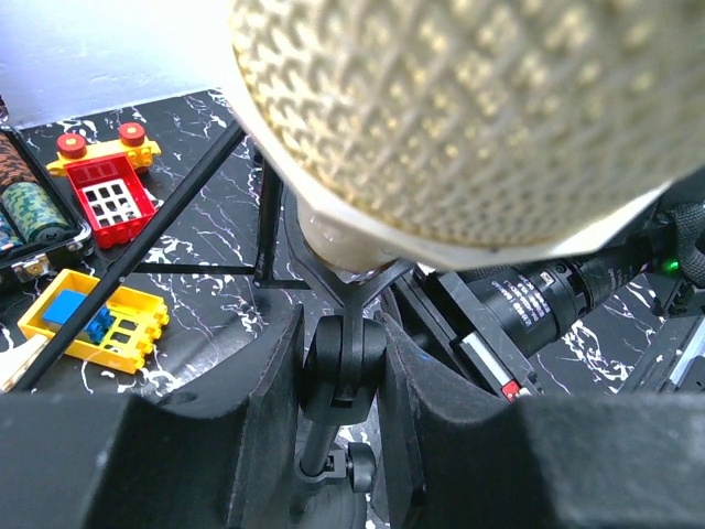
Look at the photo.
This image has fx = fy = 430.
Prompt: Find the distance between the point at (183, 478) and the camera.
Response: 3.1 cm.

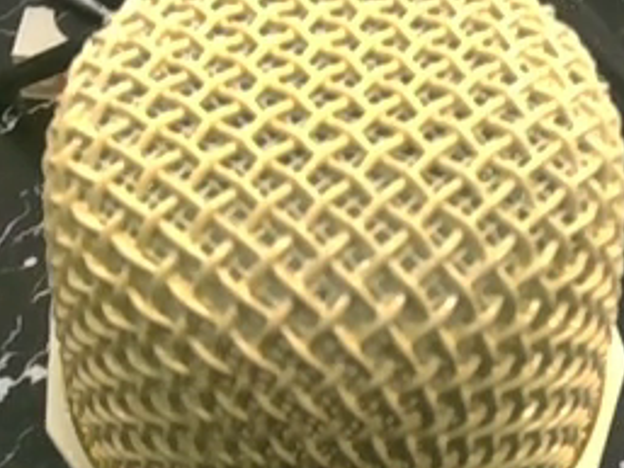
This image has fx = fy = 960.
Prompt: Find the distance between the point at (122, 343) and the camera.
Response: 6.7 cm.

